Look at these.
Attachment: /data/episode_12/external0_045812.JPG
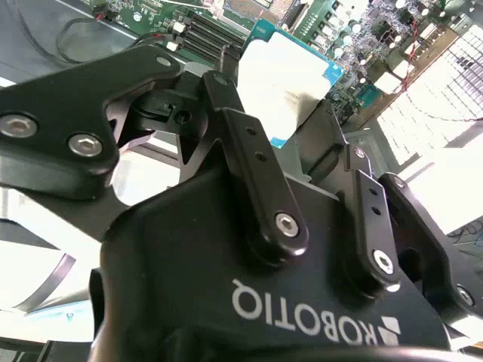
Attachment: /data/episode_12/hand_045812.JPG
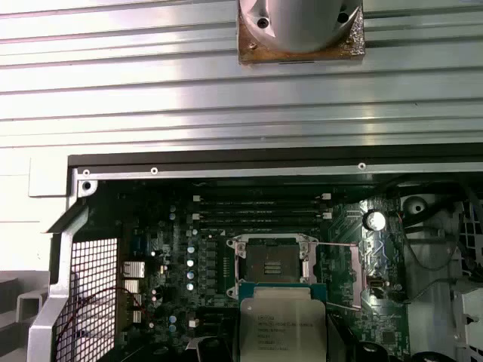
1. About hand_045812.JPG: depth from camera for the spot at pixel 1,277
12.2in
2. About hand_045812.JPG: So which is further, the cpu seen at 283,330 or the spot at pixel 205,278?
The spot at pixel 205,278
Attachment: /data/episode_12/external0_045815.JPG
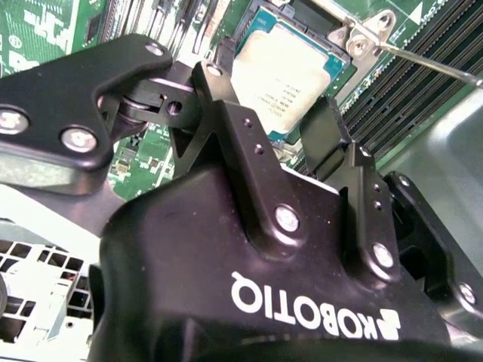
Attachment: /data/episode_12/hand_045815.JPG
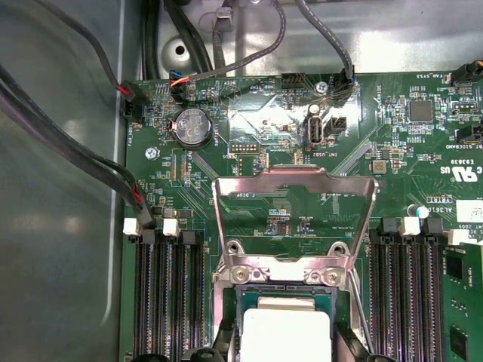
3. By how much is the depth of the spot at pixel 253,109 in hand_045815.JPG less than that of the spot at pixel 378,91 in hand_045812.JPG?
2.8in
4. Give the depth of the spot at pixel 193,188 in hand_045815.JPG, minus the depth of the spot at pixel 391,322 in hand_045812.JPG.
-3.9in
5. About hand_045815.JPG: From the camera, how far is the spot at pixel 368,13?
7.1in
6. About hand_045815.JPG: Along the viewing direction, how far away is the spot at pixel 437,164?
6.1in
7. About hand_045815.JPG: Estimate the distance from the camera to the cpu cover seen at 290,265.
5.9in
